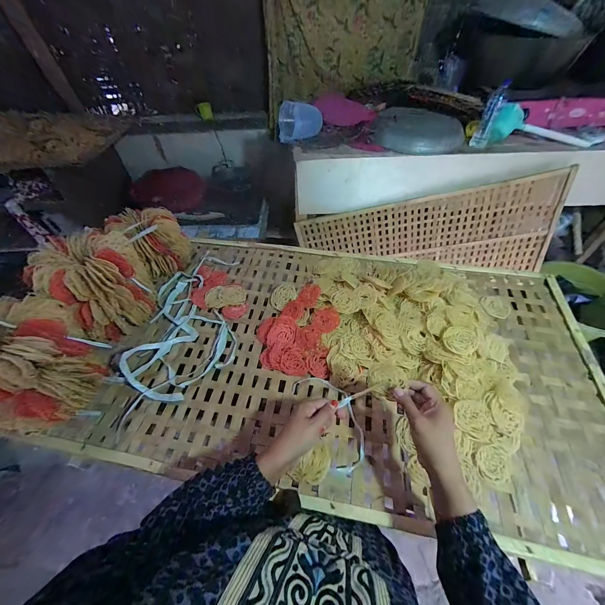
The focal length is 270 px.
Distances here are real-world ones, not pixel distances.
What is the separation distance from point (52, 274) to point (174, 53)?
1878 mm

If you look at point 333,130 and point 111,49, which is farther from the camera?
point 111,49

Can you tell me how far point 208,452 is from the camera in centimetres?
51.0

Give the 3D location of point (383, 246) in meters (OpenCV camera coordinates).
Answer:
(0.449, -0.311, 1.488)

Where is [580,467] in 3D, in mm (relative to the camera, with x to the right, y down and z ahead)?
(497, 294, 481)

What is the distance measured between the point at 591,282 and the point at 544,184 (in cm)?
87.0

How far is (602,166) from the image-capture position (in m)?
1.373

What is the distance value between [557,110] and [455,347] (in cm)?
146.8

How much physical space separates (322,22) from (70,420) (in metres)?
1.912

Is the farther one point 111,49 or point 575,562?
point 111,49

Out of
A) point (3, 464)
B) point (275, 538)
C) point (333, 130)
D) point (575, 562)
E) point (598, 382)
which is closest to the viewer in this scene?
point (275, 538)

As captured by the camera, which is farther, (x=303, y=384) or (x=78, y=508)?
(x=78, y=508)

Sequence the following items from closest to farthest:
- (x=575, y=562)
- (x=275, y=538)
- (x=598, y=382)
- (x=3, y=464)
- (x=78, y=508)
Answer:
(x=275, y=538)
(x=575, y=562)
(x=598, y=382)
(x=78, y=508)
(x=3, y=464)

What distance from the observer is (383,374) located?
22.57 inches

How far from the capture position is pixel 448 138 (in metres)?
1.168

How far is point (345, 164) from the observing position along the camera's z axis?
4.041 feet

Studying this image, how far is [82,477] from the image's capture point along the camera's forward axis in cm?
136.0

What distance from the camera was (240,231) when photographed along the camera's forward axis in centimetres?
165.7

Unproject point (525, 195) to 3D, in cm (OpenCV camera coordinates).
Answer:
(102.5, -49.5, 123.8)

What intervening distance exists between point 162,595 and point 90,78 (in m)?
2.320

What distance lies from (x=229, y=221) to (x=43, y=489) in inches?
66.98

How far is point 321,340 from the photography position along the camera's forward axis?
0.605m

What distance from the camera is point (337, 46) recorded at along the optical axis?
4.626 ft
